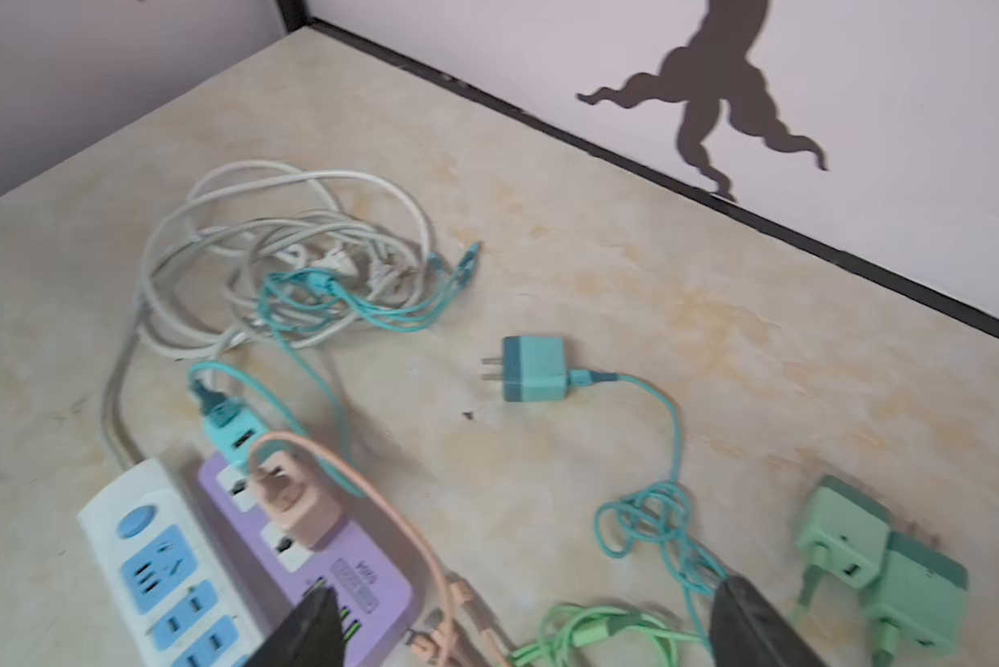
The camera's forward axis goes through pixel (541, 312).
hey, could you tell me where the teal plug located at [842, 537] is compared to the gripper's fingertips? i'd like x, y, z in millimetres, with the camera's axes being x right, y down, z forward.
(182, 78, 217)

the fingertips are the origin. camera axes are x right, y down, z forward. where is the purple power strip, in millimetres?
(-80, 106, 206)

